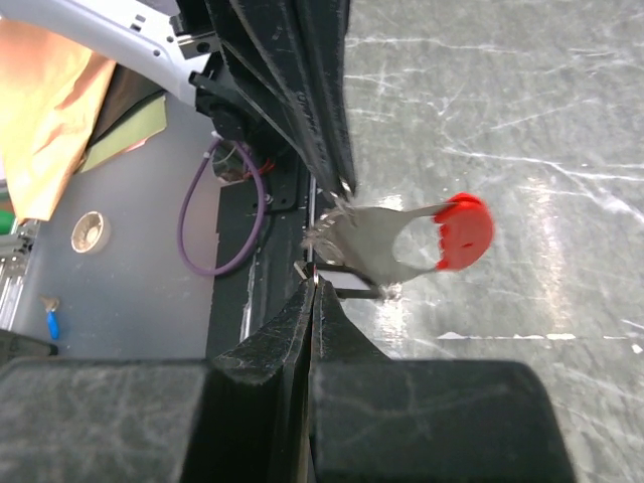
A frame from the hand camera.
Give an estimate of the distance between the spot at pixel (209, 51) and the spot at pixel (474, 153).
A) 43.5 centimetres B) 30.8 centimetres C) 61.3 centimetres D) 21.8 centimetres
B)
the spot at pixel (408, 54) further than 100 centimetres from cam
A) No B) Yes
A)
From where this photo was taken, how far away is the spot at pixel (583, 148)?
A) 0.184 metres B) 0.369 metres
B)
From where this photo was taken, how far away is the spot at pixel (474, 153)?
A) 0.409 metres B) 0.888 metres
A)
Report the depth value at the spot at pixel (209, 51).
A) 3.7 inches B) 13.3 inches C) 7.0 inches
C)
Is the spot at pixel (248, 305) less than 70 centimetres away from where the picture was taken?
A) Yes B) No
A)
